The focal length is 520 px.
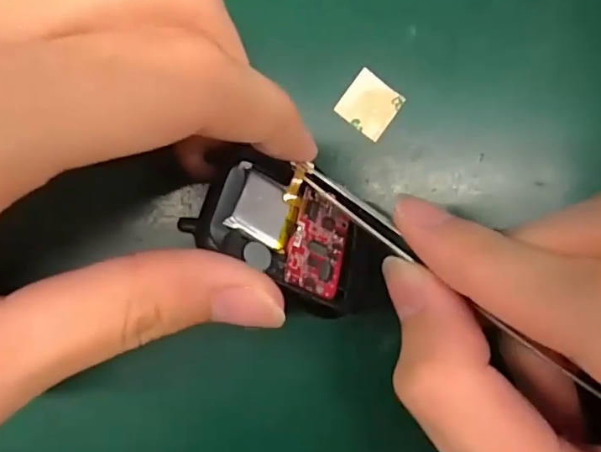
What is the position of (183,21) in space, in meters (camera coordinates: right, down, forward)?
(-0.022, -0.039, 0.099)

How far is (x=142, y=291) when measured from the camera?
0.336 feet

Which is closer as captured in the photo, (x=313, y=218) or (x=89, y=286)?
(x=89, y=286)

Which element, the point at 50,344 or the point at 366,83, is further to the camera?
the point at 366,83

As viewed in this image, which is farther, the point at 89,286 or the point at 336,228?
the point at 336,228

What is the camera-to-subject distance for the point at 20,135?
0.241ft

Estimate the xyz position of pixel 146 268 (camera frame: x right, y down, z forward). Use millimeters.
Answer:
(-31, 9, 103)

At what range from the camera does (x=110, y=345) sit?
101mm

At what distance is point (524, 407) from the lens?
11.2 cm

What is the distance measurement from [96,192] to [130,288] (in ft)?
0.17

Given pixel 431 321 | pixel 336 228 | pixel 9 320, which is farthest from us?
pixel 336 228

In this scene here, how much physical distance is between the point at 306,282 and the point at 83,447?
0.253 ft

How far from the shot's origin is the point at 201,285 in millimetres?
106

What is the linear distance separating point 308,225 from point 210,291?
0.04 metres

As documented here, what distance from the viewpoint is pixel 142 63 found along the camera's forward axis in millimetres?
83

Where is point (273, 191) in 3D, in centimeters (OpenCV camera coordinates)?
(-0.7, -0.9, 13.2)

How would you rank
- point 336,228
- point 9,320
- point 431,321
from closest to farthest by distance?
point 9,320 → point 431,321 → point 336,228

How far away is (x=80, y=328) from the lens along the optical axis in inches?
3.87

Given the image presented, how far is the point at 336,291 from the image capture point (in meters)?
0.13

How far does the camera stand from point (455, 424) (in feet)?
0.35

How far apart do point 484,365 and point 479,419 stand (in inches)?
0.45

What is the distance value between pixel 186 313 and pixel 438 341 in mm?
55

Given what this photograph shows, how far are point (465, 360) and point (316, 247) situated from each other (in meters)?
0.04
